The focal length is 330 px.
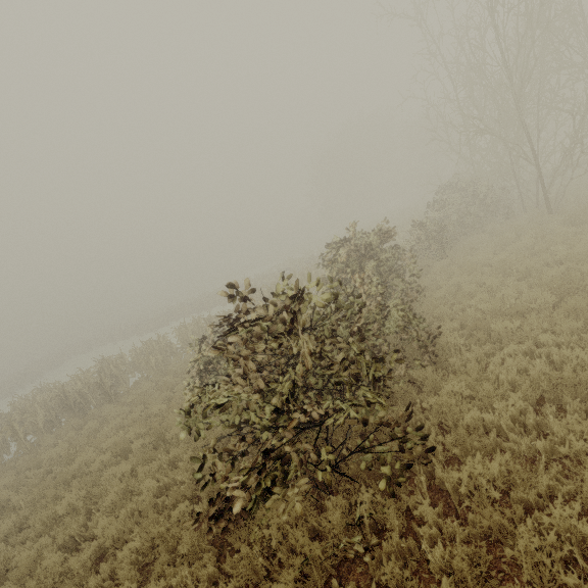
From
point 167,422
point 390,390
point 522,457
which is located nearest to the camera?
point 522,457

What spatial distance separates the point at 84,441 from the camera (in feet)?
37.9

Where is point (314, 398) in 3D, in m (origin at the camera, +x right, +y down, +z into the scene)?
(0.39, 1.93, 5.96)

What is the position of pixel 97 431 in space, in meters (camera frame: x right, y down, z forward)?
(-7.57, 5.31, 12.72)

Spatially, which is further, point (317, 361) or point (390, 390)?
point (390, 390)

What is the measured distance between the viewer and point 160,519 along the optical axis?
19.0ft

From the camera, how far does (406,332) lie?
7910 millimetres

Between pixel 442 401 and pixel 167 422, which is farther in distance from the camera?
pixel 167 422

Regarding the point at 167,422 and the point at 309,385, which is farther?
the point at 167,422

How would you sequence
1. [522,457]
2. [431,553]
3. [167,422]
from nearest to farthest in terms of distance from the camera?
[431,553], [522,457], [167,422]

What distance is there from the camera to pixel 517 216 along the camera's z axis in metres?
16.9

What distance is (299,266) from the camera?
102ft

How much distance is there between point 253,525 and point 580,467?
4619 millimetres

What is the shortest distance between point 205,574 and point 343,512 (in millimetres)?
2215

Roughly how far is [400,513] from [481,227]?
16.9m

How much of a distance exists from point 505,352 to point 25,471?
51.8 ft

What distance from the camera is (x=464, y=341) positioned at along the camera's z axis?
308 inches

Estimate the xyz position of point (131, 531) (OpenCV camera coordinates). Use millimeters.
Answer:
(-3209, 4695, 6451)

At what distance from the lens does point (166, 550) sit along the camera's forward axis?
17.8ft
